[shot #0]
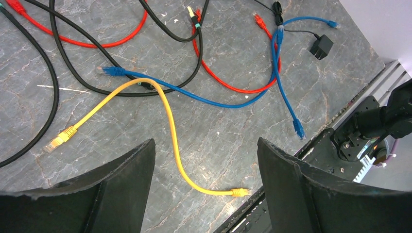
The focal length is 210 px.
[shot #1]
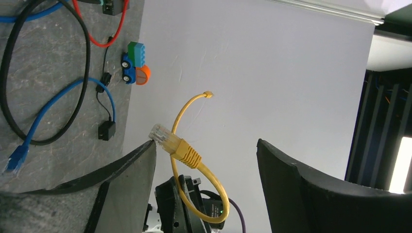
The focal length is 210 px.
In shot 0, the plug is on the right.
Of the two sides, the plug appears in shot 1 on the left.
